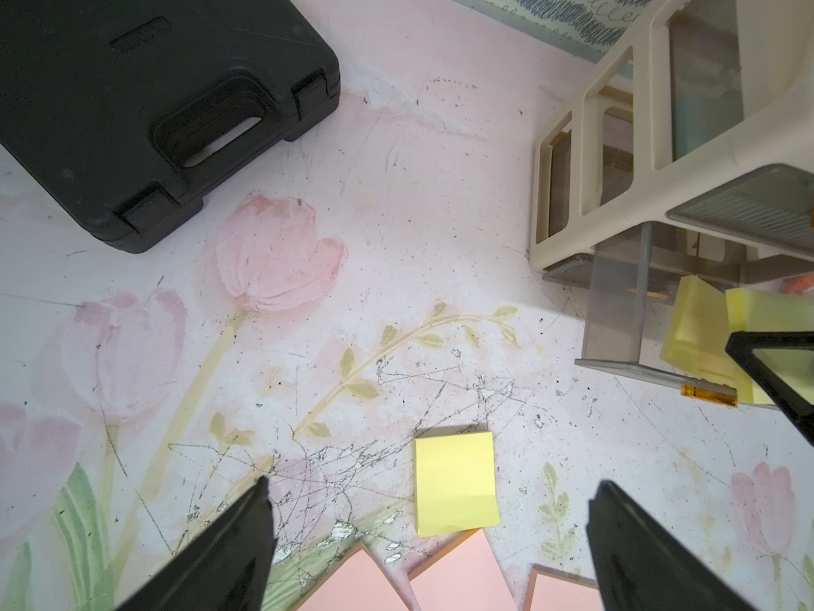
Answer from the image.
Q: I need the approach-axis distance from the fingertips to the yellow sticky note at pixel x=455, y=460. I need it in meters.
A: ~0.170 m.
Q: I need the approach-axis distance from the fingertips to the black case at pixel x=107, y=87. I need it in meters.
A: ~0.227 m.
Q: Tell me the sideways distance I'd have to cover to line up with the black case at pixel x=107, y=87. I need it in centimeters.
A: Left by 23.2 cm.
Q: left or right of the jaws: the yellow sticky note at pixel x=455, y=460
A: Right.
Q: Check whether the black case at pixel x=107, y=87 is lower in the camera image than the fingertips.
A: No.
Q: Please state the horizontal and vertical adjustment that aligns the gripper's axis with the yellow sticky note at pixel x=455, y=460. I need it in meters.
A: Right by 0.021 m and down by 0.181 m.
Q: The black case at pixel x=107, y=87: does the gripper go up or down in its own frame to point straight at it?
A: Up.
